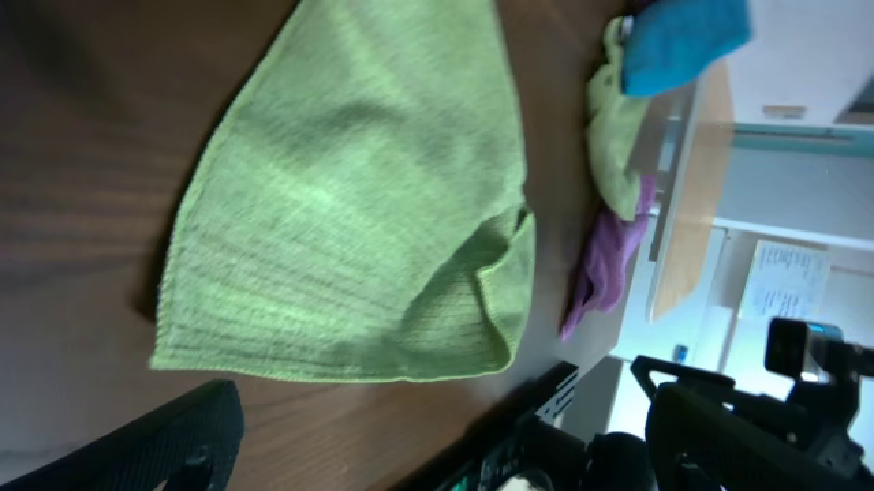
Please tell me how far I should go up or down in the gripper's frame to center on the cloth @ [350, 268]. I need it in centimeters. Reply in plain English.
Go 5.0 centimetres down.
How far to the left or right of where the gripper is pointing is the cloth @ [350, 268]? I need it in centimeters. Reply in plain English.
Best guess: 5.1 centimetres to the left.
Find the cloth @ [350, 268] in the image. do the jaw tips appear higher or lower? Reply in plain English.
The jaw tips are lower in the image.
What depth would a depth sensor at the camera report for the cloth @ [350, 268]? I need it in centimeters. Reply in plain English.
25.2 centimetres from the camera.
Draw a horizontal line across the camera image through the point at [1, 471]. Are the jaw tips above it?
Yes.
